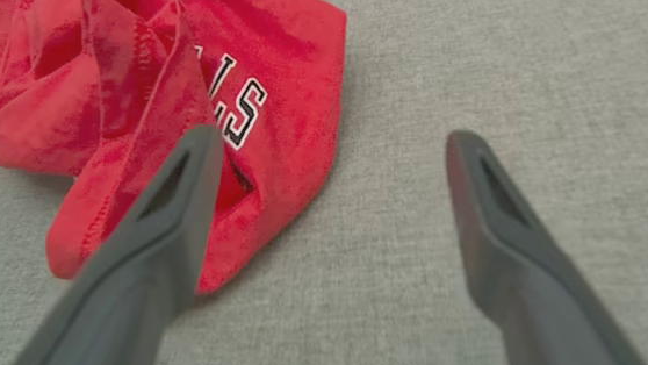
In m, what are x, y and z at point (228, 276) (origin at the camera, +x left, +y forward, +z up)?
(0.028, 0.171, -0.027)

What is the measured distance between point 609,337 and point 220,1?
6.47 inches

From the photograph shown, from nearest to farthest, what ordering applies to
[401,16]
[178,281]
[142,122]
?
1. [178,281]
2. [142,122]
3. [401,16]

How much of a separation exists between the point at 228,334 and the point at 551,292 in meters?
0.113

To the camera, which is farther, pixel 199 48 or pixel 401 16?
pixel 401 16

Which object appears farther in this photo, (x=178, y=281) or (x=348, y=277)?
(x=348, y=277)

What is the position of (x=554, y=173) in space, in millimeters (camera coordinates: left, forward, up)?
(-69, 170, 3)

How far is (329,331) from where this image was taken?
0.161m

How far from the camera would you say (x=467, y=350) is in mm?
147

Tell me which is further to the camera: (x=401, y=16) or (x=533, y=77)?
(x=401, y=16)

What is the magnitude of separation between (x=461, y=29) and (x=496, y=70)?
1.25 inches

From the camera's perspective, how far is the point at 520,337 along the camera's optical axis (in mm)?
76

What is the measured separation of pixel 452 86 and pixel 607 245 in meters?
0.080

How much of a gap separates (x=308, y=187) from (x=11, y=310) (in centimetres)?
10.9

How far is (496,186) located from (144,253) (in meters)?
0.055

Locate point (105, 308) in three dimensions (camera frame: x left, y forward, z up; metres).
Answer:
(0.027, 0.075, -0.016)

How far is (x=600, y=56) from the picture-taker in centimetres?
19.5

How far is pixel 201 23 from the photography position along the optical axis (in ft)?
0.603

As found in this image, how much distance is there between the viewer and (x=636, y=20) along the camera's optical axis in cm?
20.2

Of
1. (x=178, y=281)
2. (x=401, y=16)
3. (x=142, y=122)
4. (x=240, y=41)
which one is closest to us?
(x=178, y=281)

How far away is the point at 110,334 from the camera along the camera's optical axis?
72 millimetres

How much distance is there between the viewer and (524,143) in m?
0.179

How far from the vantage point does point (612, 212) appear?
157 millimetres
